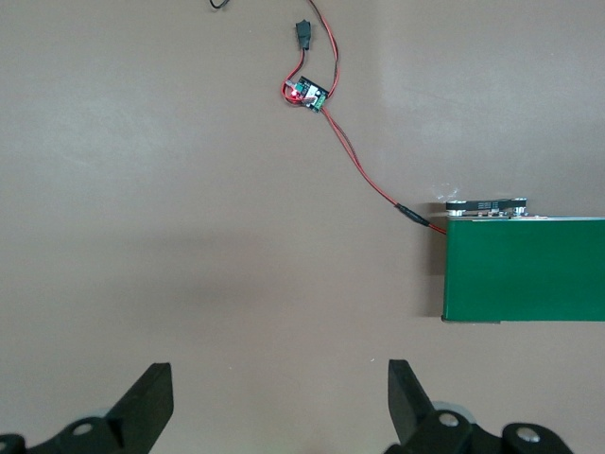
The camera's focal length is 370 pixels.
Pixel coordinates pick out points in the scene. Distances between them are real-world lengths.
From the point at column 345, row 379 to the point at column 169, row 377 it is 53 cm.
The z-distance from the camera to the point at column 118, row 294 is 63 cm.
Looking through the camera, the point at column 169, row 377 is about 16 cm away.
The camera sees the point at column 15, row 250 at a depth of 63 cm.
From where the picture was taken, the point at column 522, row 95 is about 54 cm away.
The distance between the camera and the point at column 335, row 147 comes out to 57 cm.
